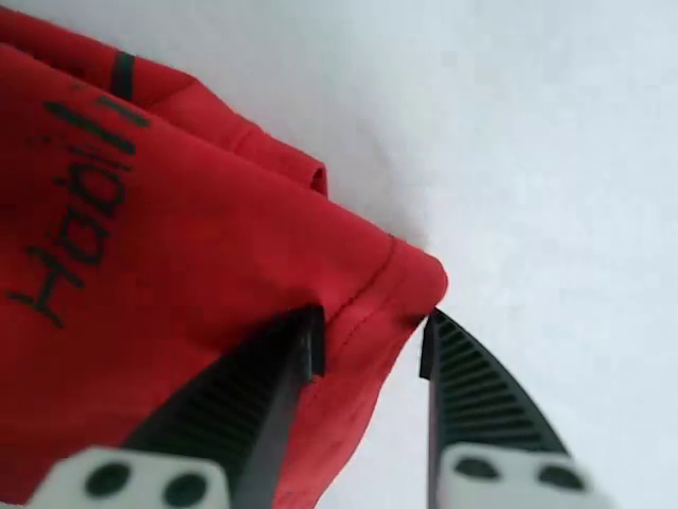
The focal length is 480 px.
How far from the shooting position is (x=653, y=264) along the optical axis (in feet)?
0.429

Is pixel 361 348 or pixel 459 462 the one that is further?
pixel 361 348

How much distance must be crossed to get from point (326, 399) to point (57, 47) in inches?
4.49

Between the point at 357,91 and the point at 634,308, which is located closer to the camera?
the point at 357,91

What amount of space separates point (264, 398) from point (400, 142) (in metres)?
0.068

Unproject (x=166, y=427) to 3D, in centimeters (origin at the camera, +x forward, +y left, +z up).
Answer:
(8.7, 3.3, -3.1)

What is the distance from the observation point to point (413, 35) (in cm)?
10.8

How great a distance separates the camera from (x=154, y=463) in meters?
0.075

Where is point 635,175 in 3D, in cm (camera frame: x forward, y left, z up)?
(12.0, -7.1, 2.0)

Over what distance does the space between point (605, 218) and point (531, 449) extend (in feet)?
0.232

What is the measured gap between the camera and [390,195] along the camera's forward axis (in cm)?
12.5

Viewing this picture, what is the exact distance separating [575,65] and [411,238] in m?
0.056

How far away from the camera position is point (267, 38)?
0.110 m

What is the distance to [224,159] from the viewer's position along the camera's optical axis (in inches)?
4.56

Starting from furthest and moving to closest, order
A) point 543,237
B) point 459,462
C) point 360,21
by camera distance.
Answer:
point 543,237, point 360,21, point 459,462

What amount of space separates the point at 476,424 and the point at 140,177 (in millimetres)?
92

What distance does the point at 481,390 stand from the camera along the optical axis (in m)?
0.097

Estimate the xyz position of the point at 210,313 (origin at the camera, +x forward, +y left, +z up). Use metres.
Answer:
(0.127, 0.037, -0.016)

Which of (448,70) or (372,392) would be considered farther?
(372,392)

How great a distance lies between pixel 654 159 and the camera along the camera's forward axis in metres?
0.118

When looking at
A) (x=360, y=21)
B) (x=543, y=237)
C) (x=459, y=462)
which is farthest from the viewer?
(x=543, y=237)

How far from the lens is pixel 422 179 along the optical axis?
0.123 m

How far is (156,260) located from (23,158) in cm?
3.7
